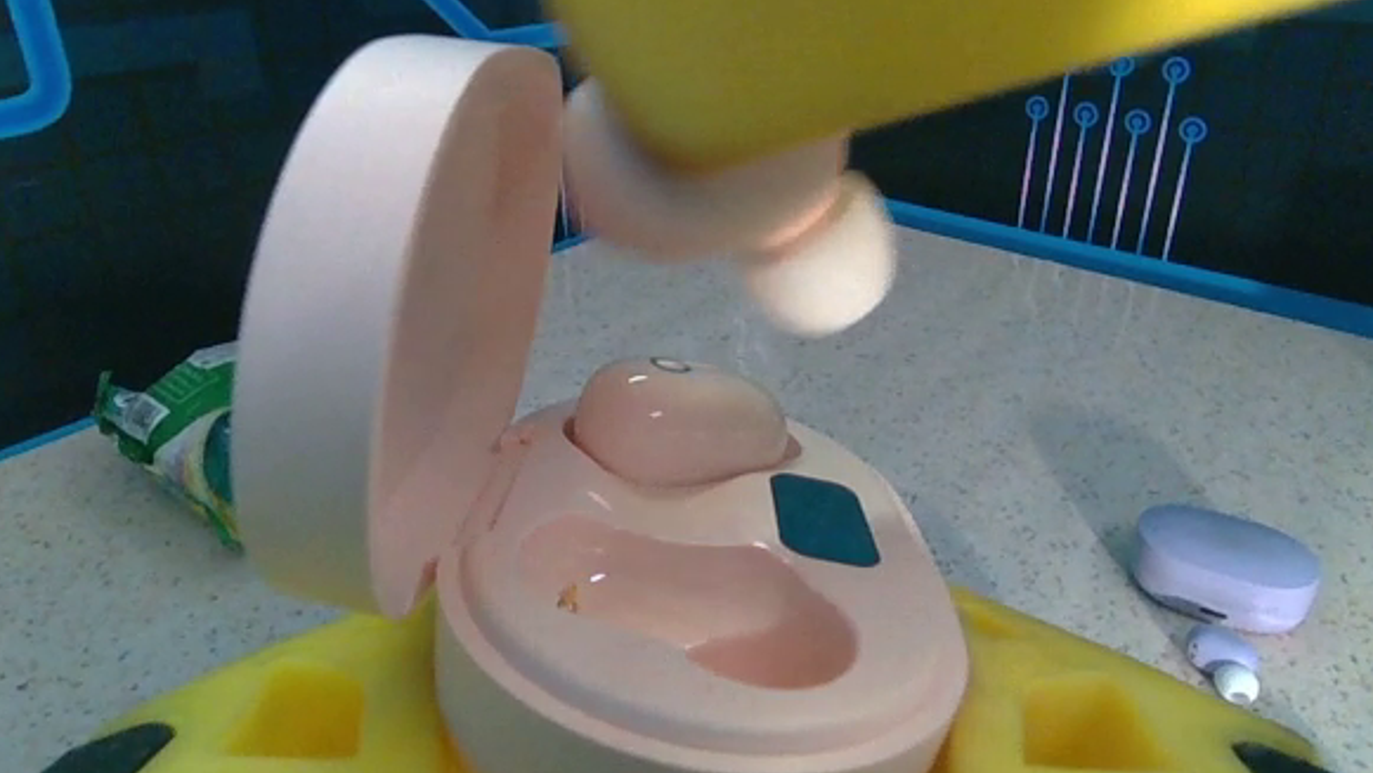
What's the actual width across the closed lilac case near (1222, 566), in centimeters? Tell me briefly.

To grasp the closed lilac case near (1222, 566), the gripper must open about 4.0 cm.

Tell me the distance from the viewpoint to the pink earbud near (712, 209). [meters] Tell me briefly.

Measured from the camera, the pink earbud near (712, 209) is 0.062 m away.

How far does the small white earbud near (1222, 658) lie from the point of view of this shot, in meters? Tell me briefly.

The estimated depth of the small white earbud near (1222, 658) from the camera is 0.301 m.

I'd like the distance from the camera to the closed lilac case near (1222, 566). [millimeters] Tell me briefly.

The distance from the camera to the closed lilac case near (1222, 566) is 320 mm.

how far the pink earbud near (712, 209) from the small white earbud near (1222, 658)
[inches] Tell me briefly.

Straight-line distance, the pink earbud near (712, 209) to the small white earbud near (1222, 658): 12.7 in.

